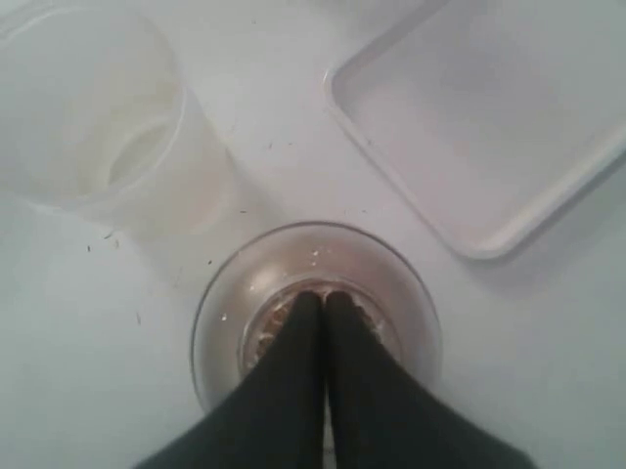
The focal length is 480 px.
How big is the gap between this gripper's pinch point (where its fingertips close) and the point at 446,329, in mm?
220

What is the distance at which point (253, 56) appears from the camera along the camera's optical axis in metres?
0.36

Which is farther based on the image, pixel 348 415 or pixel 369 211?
pixel 369 211

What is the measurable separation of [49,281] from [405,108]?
0.897 feet

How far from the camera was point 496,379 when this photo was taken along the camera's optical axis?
31.1 centimetres

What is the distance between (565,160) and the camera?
0.34 m

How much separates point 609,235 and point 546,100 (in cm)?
10.5

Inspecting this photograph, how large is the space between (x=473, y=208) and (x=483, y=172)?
0.090ft

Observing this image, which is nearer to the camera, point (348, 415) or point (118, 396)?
point (348, 415)

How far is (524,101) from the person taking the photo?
0.35 m

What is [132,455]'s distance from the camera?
0.30 meters

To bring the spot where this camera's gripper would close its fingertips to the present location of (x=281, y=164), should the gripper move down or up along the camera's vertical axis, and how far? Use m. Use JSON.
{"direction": "up", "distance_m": 0.068}

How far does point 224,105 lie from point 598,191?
271mm

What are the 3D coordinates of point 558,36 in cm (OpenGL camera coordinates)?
(18.5, 13.2, -36.4)

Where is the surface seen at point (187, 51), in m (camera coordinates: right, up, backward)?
(-0.093, 0.121, -0.363)

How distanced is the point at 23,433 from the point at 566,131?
16.30 inches

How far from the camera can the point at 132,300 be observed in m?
0.32

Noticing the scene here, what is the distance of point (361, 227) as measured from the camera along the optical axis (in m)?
0.33

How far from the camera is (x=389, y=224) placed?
333mm

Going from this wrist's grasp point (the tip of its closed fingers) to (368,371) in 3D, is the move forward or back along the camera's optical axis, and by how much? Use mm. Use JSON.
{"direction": "back", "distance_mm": 39}

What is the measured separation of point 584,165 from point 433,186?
0.348 ft

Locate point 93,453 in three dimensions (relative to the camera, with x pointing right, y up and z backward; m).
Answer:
(-0.135, -0.149, -0.301)

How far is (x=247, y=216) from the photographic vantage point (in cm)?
33.5

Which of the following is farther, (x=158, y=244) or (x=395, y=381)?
(x=158, y=244)

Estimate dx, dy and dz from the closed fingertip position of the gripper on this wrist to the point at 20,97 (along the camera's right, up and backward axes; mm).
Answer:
(-144, 90, -118)
